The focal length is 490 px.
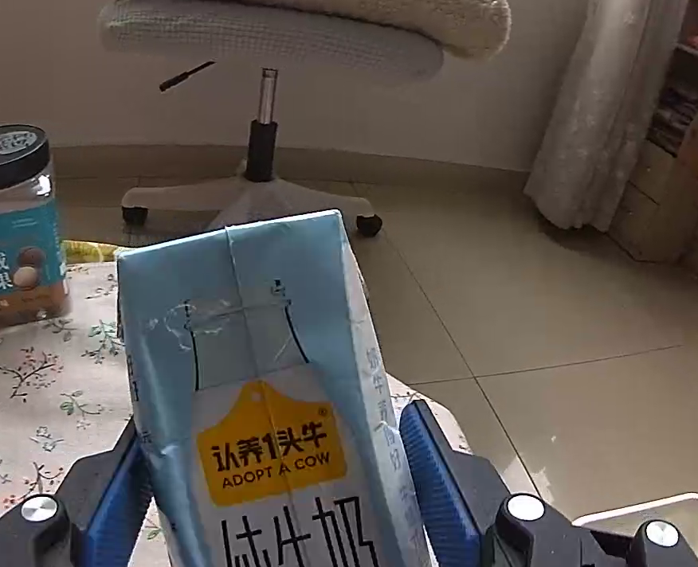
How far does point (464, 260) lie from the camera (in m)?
1.16

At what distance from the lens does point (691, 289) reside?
1379mm

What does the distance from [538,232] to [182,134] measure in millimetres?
1049

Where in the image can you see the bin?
[683, 529]

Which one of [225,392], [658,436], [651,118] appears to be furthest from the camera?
[651,118]

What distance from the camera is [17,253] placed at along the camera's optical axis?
0.33m

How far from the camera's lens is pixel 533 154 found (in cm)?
152.9

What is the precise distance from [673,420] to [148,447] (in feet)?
3.55

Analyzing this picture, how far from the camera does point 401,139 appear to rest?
1386 millimetres

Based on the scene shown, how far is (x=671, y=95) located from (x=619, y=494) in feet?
4.14

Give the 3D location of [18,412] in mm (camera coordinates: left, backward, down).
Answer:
(242, -295, 97)

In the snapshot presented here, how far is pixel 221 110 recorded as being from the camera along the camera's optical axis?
46.77 inches

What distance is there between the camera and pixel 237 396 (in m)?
0.09

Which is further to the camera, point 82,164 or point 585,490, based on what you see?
point 82,164

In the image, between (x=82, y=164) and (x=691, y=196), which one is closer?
(x=82, y=164)

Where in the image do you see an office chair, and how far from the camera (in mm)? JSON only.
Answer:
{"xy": [285, 29], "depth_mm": 544}

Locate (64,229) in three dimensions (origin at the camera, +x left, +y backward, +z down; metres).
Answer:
(0.623, -0.949, -0.123)

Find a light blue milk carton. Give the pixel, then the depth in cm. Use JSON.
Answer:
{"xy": [285, 467], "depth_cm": 9.1}

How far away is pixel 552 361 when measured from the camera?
923 mm

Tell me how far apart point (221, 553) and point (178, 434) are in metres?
0.03
